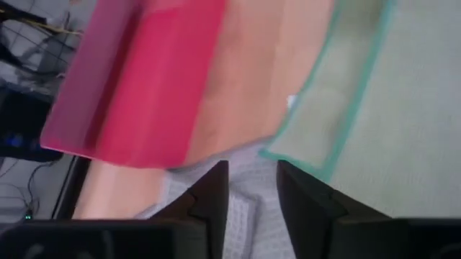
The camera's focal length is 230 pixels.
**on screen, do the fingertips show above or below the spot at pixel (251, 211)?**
Above.

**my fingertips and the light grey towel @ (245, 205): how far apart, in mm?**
96 mm.

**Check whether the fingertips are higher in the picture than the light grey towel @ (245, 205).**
Yes.

